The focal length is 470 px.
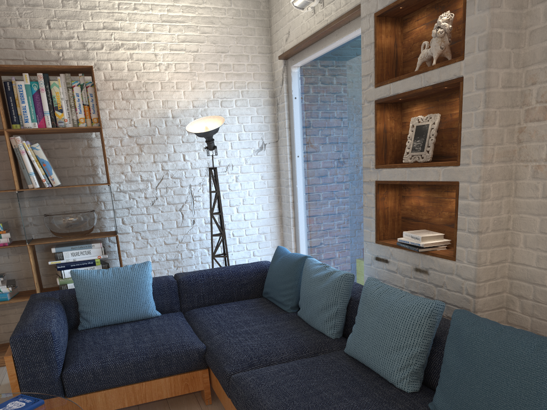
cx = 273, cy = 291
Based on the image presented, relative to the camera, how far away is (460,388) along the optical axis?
1.65 meters

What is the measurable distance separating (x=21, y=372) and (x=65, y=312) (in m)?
0.73

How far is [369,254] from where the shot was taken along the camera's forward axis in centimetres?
291

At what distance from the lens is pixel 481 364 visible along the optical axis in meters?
1.58

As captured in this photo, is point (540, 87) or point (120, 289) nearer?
point (540, 87)

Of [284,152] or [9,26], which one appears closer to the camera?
[9,26]

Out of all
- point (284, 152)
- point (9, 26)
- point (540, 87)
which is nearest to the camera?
point (540, 87)

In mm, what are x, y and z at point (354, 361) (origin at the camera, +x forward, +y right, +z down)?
(2307, 404, 344)

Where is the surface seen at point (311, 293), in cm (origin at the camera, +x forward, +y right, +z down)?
(282, 23, 1)

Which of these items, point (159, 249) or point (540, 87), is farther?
point (159, 249)

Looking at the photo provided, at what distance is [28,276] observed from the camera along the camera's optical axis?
3.95 meters

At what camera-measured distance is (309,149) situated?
4.07 m

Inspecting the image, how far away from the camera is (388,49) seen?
8.42ft

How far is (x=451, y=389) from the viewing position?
170cm

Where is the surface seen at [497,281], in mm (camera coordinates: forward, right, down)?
(2154, 1037, -47)

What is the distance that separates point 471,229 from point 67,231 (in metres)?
2.96

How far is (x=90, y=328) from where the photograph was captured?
3.09m

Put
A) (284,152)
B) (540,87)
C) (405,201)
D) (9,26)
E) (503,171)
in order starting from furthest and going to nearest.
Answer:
(284,152) > (9,26) > (405,201) > (503,171) > (540,87)

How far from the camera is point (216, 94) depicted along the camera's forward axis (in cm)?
417

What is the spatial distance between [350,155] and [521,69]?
1597 mm

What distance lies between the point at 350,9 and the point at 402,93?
1026 mm

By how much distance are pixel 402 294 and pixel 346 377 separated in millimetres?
454

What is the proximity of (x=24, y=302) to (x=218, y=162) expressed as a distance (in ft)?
6.89
